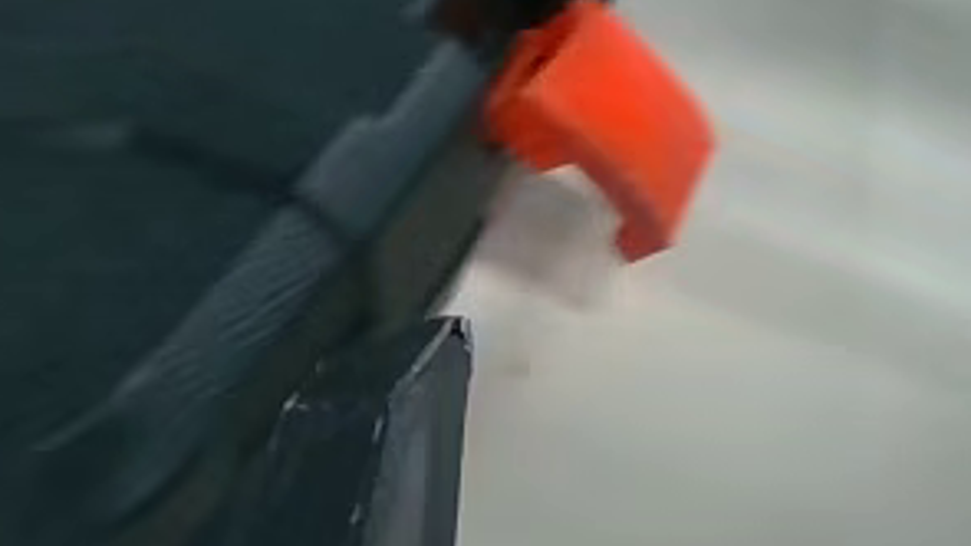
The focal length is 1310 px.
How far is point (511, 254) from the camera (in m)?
0.232
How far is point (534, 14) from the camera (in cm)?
20.9
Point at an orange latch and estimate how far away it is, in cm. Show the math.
Position in the image: (580, 97)
Endpoints: (518, 43), (689, 196)
Apparent size = √((689 - 518)² + (196 - 43)²) = 229 px
Real size ≈ 3.6 cm
Distance from the camera = focal length × real size / apparent size = 1310 × 3.6 / 229 = 20.6 cm
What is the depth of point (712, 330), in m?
0.232
